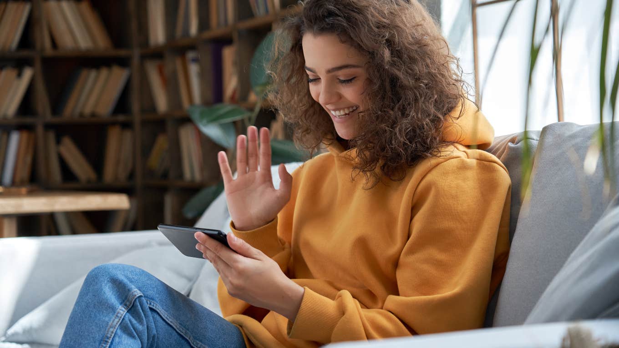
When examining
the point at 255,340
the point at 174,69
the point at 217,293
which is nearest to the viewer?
the point at 255,340

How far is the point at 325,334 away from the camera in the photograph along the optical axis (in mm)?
976

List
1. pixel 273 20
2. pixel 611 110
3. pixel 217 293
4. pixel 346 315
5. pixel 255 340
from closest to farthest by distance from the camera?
pixel 611 110 → pixel 346 315 → pixel 255 340 → pixel 217 293 → pixel 273 20

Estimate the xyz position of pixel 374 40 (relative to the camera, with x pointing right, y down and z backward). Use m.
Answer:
(0.12, -0.24, -1.08)

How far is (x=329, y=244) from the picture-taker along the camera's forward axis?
1.14 meters

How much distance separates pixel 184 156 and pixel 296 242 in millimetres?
2212

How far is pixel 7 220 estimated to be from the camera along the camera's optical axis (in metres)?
2.48

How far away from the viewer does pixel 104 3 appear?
374cm

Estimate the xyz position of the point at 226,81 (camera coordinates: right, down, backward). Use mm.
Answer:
(-407, -458, -2949)

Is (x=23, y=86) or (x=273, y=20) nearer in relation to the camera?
(x=273, y=20)

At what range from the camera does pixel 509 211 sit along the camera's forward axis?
1043 mm

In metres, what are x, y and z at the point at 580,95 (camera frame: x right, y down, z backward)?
(0.74, -0.21, -1.64)

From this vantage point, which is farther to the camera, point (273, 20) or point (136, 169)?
point (136, 169)

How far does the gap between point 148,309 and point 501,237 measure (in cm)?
61

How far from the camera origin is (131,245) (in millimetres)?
1678

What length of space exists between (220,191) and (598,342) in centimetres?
217

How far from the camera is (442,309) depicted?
3.06ft

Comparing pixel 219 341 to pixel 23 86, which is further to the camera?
pixel 23 86

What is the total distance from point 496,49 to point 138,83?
3403mm

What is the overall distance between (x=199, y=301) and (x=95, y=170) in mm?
2545

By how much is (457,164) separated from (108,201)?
1.77 m

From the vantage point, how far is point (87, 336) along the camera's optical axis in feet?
3.09

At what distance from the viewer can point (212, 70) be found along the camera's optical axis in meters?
3.07
